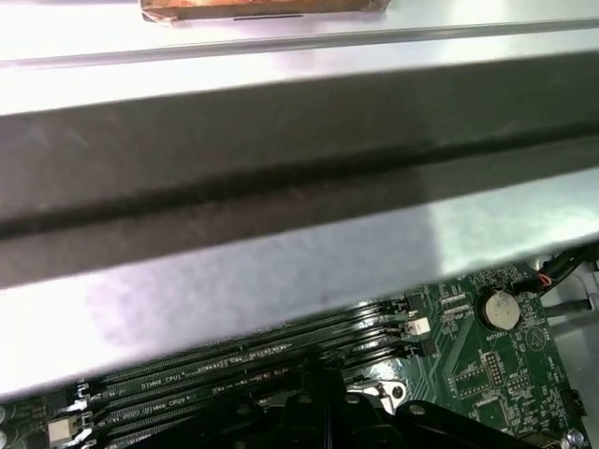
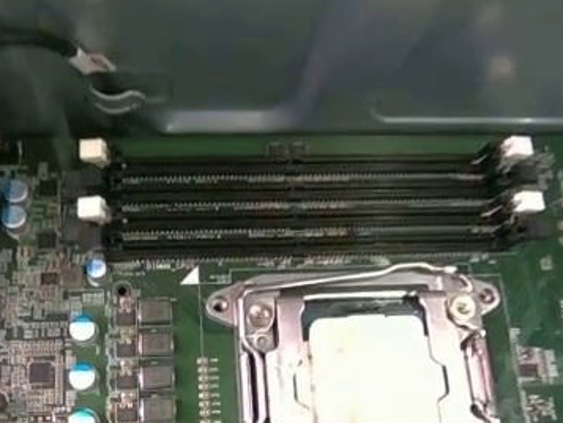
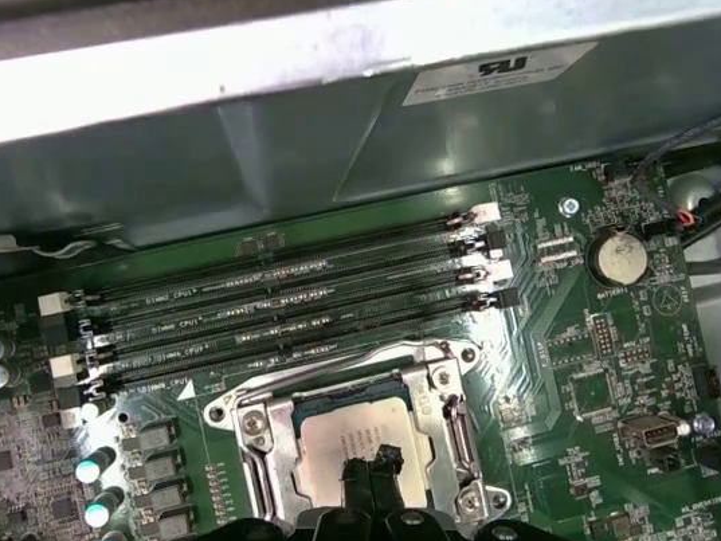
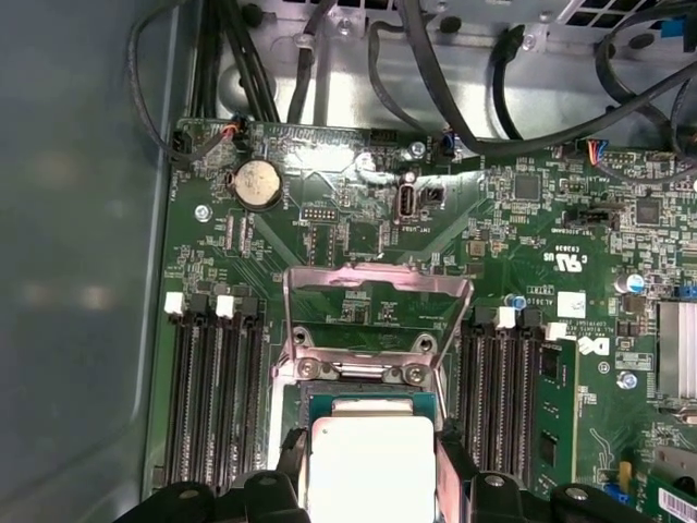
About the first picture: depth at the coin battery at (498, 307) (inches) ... 7.5
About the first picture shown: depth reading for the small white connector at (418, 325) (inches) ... 6.6
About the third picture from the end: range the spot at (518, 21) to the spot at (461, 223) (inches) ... 2.9
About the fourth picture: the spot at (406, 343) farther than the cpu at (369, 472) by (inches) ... 1.8
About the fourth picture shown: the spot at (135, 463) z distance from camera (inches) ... 7.1
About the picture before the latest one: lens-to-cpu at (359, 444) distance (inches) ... 7.4
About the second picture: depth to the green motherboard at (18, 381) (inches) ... 7.4
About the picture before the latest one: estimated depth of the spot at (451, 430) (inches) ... 7.7
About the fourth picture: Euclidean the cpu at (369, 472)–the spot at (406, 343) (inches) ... 2.4
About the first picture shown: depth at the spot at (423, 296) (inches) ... 7.3
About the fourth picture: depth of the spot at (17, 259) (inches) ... 4.2
